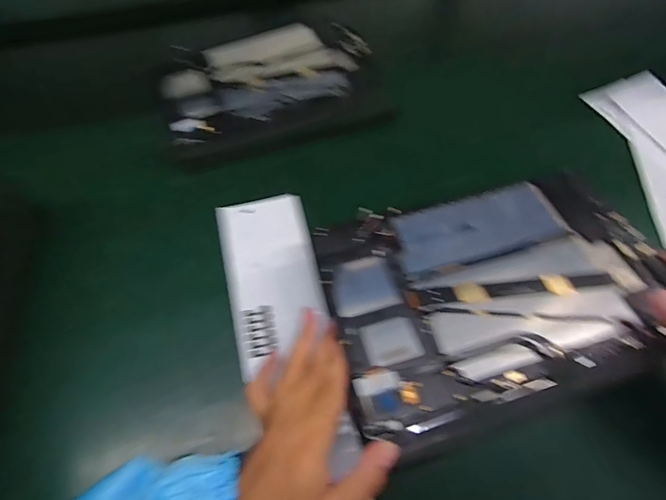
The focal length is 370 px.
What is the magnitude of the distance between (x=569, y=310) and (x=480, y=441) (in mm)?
152

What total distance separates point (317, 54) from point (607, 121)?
339 mm

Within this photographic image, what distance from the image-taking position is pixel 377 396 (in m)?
0.226

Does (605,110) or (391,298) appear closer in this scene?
(391,298)

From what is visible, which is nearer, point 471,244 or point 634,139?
point 471,244

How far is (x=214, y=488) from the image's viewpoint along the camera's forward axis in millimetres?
207

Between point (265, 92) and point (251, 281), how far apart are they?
0.220 meters

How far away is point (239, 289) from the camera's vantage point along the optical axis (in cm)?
32.6

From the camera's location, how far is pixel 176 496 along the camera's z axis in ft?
0.662

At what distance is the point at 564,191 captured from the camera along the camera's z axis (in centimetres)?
30.9

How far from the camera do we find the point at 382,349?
242 mm

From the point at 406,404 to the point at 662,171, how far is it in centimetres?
35.7

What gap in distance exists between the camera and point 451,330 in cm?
24.7

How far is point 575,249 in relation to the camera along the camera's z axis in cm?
27.9

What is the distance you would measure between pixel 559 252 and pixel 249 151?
1.002 feet

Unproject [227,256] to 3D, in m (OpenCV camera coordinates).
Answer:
(-0.094, 0.006, 0.341)

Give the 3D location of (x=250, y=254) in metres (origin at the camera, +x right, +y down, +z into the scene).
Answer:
(-0.074, 0.005, 0.342)

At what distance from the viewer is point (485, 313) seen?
0.254 metres

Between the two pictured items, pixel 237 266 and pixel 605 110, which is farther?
pixel 605 110

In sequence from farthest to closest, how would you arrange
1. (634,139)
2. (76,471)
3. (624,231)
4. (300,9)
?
(300,9) → (634,139) → (76,471) → (624,231)

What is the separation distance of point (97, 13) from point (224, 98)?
46.70 inches

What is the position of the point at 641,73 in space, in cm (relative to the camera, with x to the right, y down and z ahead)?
(37.0, -21.1, 43.5)

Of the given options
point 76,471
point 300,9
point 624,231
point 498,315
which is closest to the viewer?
point 498,315
